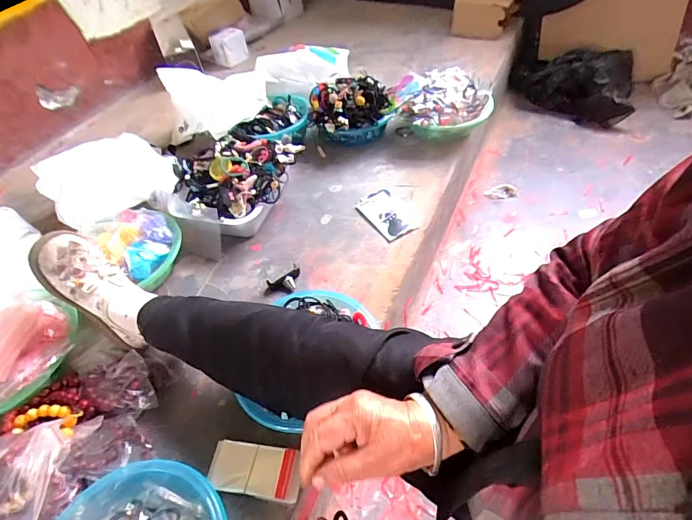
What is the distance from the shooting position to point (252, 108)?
1117 mm

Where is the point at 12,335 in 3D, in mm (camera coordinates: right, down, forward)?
(-503, 114, 611)

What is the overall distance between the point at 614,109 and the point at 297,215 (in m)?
1.13

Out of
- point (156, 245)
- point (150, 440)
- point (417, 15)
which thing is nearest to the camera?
point (150, 440)

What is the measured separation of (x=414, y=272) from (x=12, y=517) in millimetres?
722

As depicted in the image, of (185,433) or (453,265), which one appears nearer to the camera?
(185,433)

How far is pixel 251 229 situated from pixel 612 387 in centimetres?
75.2

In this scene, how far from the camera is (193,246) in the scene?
0.86 meters

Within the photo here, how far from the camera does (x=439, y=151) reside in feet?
3.45

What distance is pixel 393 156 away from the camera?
1036mm

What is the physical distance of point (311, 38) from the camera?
6.269 ft

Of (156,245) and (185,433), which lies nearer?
(185,433)

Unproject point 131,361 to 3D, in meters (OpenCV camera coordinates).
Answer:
(-0.343, 0.163, 0.649)

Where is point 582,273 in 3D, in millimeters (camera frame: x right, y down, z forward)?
(199, 11, 340)

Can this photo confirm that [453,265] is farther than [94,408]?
Yes

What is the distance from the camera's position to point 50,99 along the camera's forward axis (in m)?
1.27

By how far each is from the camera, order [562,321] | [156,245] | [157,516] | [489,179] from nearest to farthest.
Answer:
[562,321] < [157,516] < [156,245] < [489,179]

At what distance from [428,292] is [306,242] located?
318 millimetres

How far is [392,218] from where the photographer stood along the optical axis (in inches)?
34.14

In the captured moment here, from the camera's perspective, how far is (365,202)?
918 mm

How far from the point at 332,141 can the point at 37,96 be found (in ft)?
3.15

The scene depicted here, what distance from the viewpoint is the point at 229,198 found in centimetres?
82.6

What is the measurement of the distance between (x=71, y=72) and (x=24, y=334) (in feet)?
3.55
